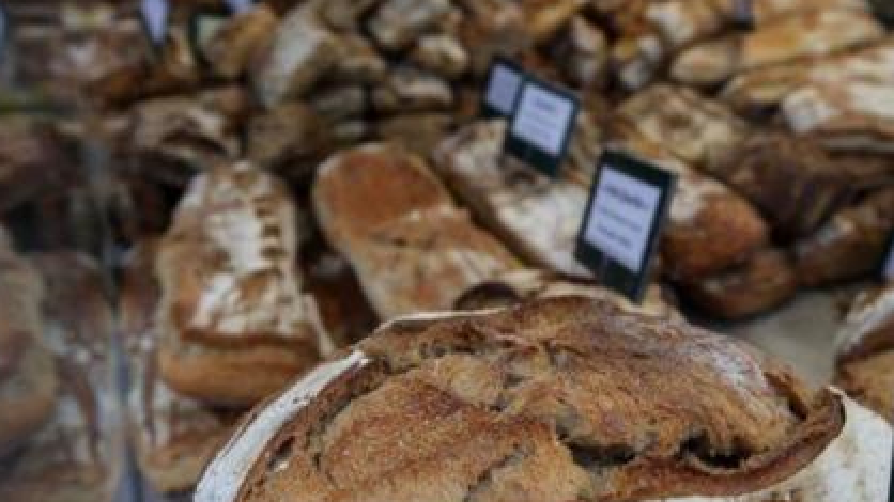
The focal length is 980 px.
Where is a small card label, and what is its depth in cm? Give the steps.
Pixel: (623, 221)
Edge pixels: (614, 289), (634, 157)
Apparent span = sqrt((634 - 614)**2 + (289 - 157)**2) = 134 px
Physical span ~ 9.6 cm
Depth = focal length * physical span / apparent span = 980 * 9.6 / 134 = 70.2 cm
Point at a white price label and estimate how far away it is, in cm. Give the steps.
Pixel: (623, 218)
Edge pixels: (621, 171), (627, 268)
Apparent span = sqrt((627 - 621)**2 + (268 - 171)**2) = 97 px
Physical span ~ 6.9 cm
Depth = focal length * physical span / apparent span = 980 * 6.9 / 97 = 69.7 cm
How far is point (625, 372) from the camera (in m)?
0.476
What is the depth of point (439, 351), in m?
0.499
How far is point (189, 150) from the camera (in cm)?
98.1
